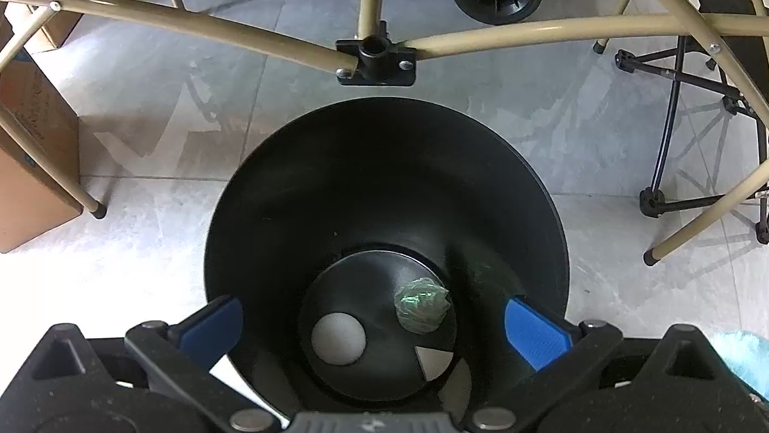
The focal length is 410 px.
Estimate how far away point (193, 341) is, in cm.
9.9
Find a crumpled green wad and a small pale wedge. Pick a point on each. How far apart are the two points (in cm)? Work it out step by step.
Crumpled green wad: at (420, 305), depth ≈ 43.8 cm
Small pale wedge: at (432, 362), depth ≈ 43.3 cm
Offset across the image ≈ 6.8 cm
Depth offset = 43.8 − 43.3 = 0.5 cm
Straight-line distance = √(offset across the image² + depth offset²) = √(6.8² + 0.5²) = 6.8 cm
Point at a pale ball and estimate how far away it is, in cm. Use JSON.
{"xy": [338, 338], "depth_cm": 43.9}
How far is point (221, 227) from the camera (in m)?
0.237
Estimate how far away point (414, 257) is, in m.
0.480
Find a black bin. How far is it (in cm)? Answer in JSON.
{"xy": [266, 182], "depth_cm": 27.2}
